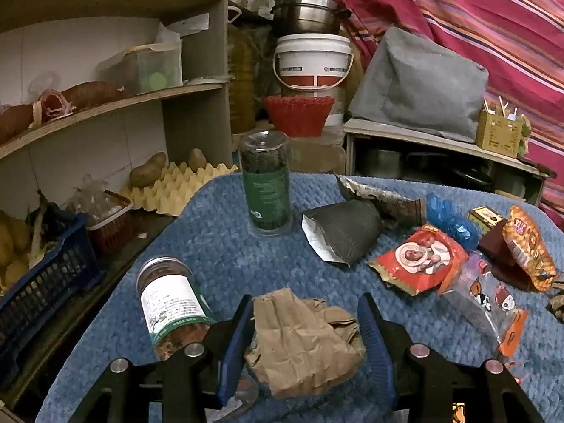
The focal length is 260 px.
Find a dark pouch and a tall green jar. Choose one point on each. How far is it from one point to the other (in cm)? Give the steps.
Dark pouch: pixel (344, 233), depth ≈ 27.8 cm
Tall green jar: pixel (265, 182), depth ≈ 28.2 cm
Offset across the image ≈ 10.1 cm
Depth offset = 28.2 - 27.8 = 0.4 cm
Distance = √(offset across the image² + depth offset²) = √(10.1² + 0.4²) = 10.1 cm
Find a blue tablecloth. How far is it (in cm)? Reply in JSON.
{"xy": [230, 242], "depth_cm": 32.1}
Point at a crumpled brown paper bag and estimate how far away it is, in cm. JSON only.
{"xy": [301, 343], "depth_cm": 8.8}
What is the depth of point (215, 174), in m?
0.712
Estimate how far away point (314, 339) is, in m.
0.088
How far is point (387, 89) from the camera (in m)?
0.806
